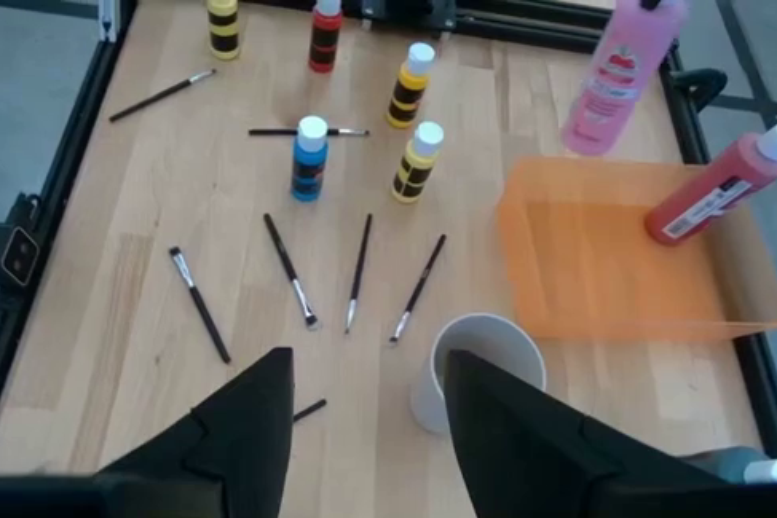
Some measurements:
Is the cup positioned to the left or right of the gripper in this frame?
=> right
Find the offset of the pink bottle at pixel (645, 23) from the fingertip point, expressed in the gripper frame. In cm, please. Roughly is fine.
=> 23 right / 10 up / 34 forward
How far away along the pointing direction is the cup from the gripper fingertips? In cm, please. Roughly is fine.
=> 27
